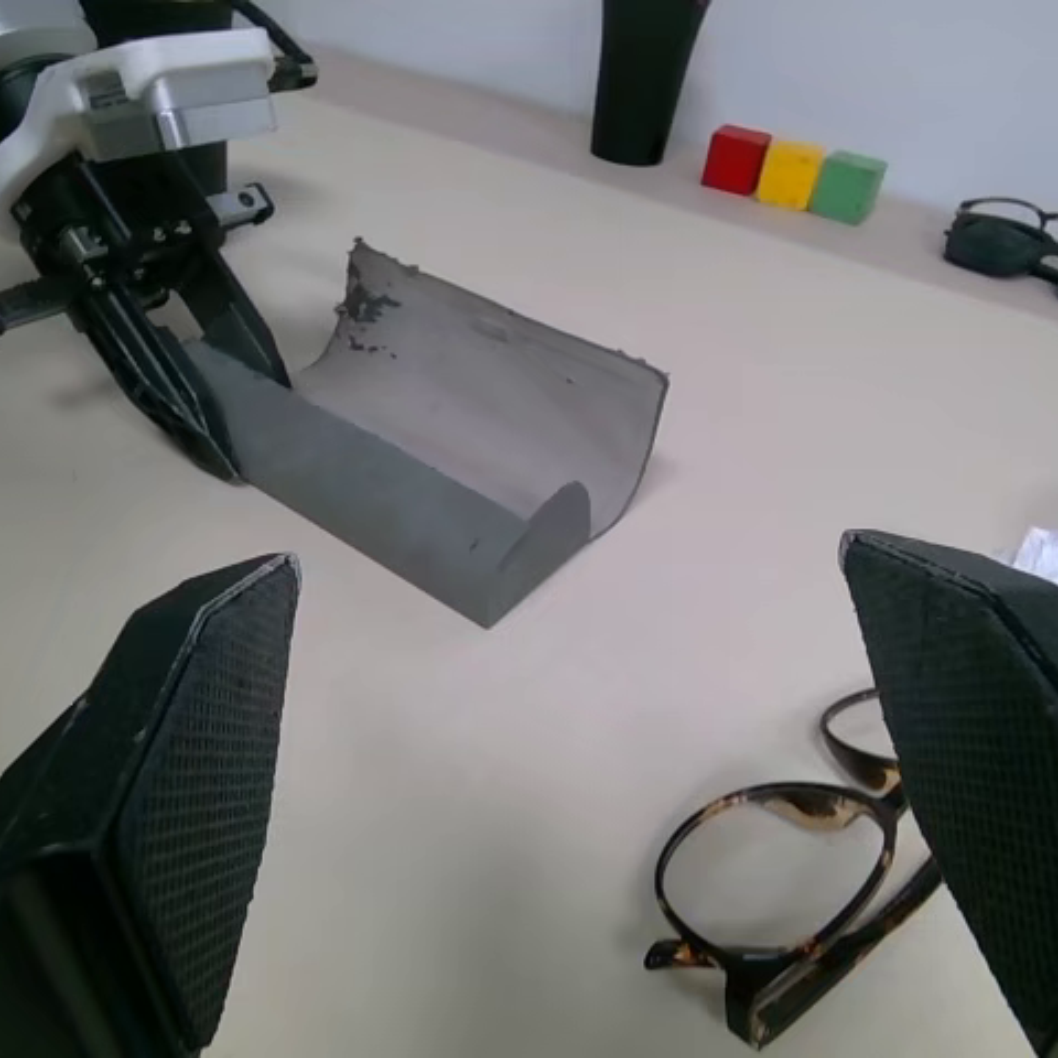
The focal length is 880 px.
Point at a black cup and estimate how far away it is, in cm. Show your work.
Location: (640, 82)
Opposite edges: (600, 76), (681, 84)
Span in the image = √((681 − 600)² + (84 − 76)²) = 81 px
Real span ≈ 6.2 cm
Depth = focal length × real span ÷ span in the image = 880 × 6.2 ÷ 81 = 67.4 cm
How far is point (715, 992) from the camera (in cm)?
18.2
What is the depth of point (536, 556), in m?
0.264
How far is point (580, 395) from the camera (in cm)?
30.3
